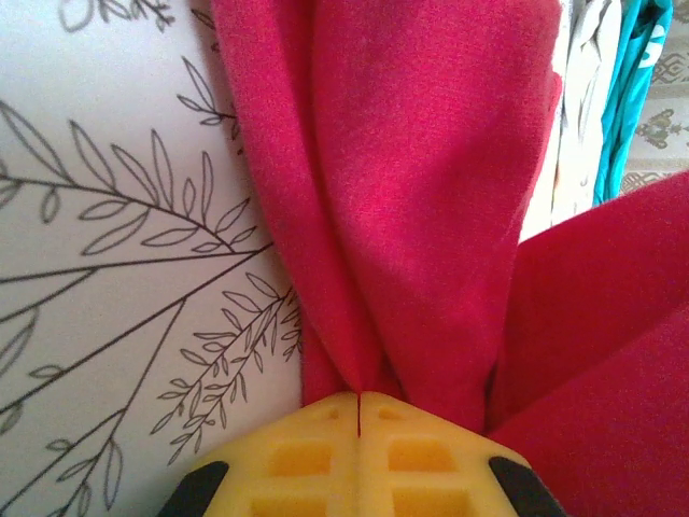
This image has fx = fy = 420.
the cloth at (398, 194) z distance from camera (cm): 7
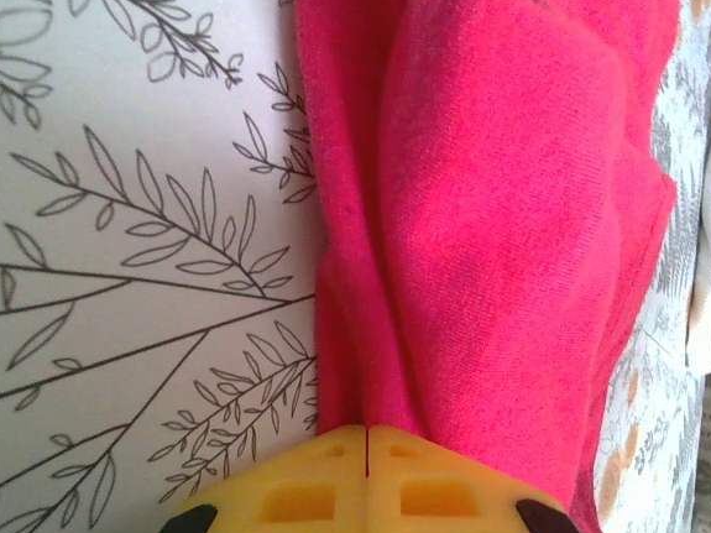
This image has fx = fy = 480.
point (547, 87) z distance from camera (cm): 8
